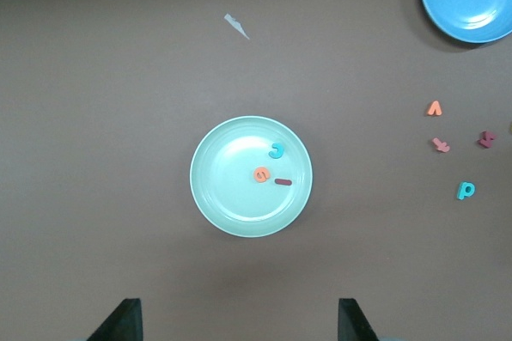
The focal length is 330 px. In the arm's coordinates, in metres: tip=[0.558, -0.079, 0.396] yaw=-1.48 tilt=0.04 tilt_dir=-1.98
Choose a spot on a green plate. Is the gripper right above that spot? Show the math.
Green plate: at (245, 206)
Where the gripper would land: (247, 191)
Gap right in the picture ≈ -0.004 m
Gap up in the picture ≈ -0.025 m
Picture right, in the arm's axes = (cos(yaw), sin(yaw)) = (cos(-1.48), sin(-1.48)) = (0.091, -0.996)
Picture up, in the arm's axes = (-sin(yaw), cos(yaw)) = (0.996, 0.091)
Move = gap right × picture right + gap up × picture up = -0.004 × (0.091, -0.996) + (-0.025) × (0.996, 0.091) = (-0.025, 0.002) m
Target = tip + move = (0.558, -0.079) + (-0.025, 0.002) = (0.533, -0.077) m
Length of the move = √((-0.025)² + 0.002²) = 0.025 m
Lined up (within 0.02 m)? 0.025 ≥ 0.02, so no
